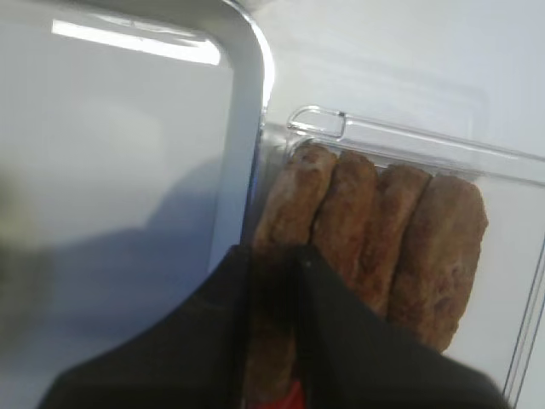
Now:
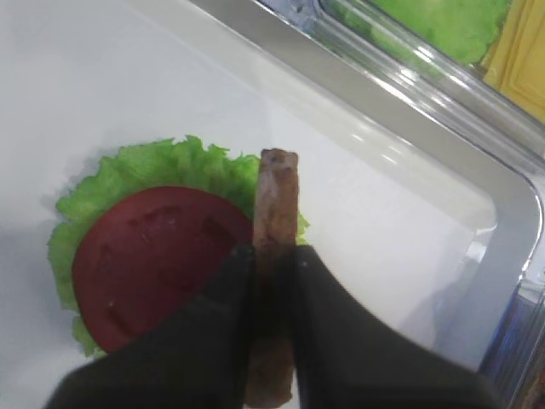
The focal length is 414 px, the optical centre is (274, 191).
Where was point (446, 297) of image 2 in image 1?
[200, 190]
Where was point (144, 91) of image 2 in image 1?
out of view
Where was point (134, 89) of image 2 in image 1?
out of view
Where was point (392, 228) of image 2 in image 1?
[84, 128]
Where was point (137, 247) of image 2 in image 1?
out of view
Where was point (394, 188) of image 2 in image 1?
[62, 71]
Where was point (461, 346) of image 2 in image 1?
[231, 242]
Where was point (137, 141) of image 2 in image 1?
out of view
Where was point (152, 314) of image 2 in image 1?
out of view
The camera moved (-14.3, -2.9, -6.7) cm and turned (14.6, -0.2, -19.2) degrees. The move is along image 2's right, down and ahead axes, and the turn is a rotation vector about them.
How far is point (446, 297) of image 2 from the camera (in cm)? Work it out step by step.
Match in image 1: (200, 190)
Lens distortion: small
Corrected for the turn = (200, 190) rotated by (-14.6, 0.2, 19.2) degrees = (186, 271)
Disparity in x = 186 - 446 = -260 px
Pixels from centre = 186 - 274 = -88 px
Depth = (focal length * move right - pixels from centre * move ahead) / disparity = (414 * (-14.3) - (-88) * (-6.7)) / (-260) = (-5920.2 - 589.6) / (-260) = -6509.8 / (-260) = 25.0 cm
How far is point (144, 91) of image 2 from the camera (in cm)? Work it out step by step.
Match in image 1: out of view, so can't triangulate
Depth ~ 21.6 cm
